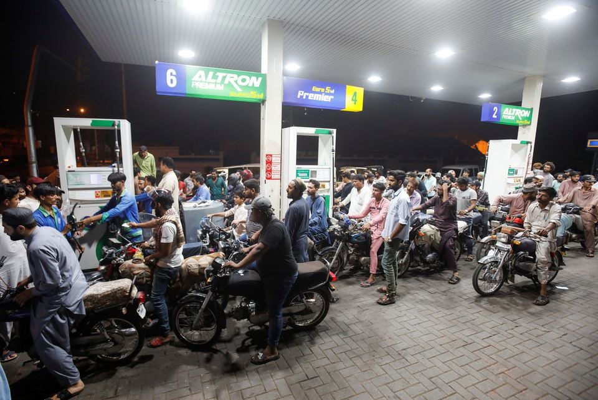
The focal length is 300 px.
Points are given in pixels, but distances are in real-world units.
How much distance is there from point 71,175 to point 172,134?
19.5 metres

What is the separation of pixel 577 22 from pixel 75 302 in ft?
33.7

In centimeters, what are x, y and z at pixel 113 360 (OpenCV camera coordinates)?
(-204, 177, 327)

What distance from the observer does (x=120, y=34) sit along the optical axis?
7773 mm

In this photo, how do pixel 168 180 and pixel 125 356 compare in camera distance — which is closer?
pixel 125 356

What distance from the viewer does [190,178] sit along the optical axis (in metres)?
9.34

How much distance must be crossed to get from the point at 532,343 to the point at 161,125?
79.2ft

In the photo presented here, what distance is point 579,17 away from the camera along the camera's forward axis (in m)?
6.32

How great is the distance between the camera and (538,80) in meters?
11.1

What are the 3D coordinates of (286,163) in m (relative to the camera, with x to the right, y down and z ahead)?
(-0.31, -0.87, 7.17)

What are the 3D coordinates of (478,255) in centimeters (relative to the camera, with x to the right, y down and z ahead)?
(380, 118, 630)

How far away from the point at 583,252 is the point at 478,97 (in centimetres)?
1024

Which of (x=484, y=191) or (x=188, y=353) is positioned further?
(x=484, y=191)

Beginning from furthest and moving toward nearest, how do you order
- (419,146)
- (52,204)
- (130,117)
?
1. (419,146)
2. (130,117)
3. (52,204)

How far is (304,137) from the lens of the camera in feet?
99.7

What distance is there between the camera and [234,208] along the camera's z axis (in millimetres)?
5543

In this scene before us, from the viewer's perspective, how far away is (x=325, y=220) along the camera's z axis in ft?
18.2

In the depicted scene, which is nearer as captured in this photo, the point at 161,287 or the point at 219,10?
the point at 161,287

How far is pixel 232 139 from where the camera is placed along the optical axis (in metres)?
26.3

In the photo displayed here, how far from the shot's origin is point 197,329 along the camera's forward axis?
354 centimetres

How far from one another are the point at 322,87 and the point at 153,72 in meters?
12.5

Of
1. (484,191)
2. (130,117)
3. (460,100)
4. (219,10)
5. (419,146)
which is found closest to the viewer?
(219,10)

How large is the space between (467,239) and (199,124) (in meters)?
22.1
